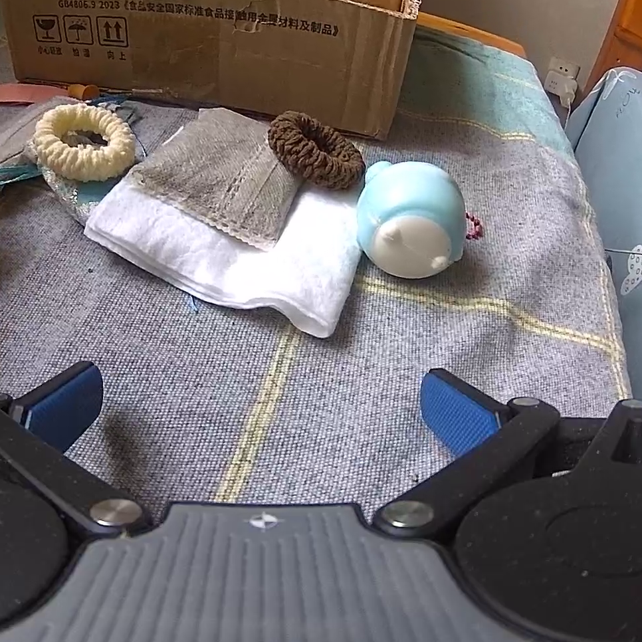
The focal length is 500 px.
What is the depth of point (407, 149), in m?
0.270
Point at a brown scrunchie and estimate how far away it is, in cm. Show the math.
Position in the image: (307, 147)
Endpoints: (269, 128), (360, 176)
Apparent size = √((360 − 269)² + (176 − 128)²) = 103 px
True size ≈ 4.7 cm
Depth = focal length × true size / apparent size = 500 × 4.7 / 103 = 22.8 cm
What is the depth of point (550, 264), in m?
0.211
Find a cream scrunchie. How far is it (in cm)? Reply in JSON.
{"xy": [86, 163], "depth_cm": 19.4}
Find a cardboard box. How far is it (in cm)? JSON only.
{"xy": [248, 18], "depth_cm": 23.5}
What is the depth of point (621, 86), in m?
0.794
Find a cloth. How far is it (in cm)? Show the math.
Position in the image: (218, 171)
Endpoints: (170, 140), (291, 202)
Apparent size = √((291 − 170)² + (202 − 140)²) = 136 px
True size ≈ 6.0 cm
Depth = focal length × true size / apparent size = 500 × 6.0 / 136 = 22.1 cm
